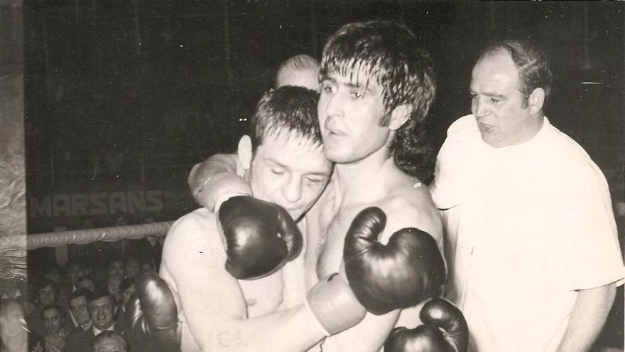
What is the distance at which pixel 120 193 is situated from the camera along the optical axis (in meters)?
2.25

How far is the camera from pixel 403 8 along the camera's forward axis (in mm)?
2295

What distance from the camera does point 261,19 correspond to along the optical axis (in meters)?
2.29

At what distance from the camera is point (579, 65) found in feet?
7.91

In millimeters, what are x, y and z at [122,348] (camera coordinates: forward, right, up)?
(2301, -758, -689)

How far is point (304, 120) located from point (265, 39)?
378 mm

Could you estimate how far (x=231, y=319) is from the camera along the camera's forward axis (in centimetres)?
217

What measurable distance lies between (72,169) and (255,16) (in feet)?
3.06

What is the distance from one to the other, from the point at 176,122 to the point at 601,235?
69.6 inches

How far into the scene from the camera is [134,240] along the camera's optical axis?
2279mm

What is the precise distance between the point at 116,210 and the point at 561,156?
1.79 metres

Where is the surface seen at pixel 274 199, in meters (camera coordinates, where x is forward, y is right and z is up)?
(2.17, -0.14, -0.09)

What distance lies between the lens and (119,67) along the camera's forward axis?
2232 millimetres

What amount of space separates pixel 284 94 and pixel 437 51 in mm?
633

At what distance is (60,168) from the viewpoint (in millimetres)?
2254

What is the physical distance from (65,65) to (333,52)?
1.04m

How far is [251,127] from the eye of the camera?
2201 mm

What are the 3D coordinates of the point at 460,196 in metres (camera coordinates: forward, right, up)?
(2.34, 0.60, -0.08)
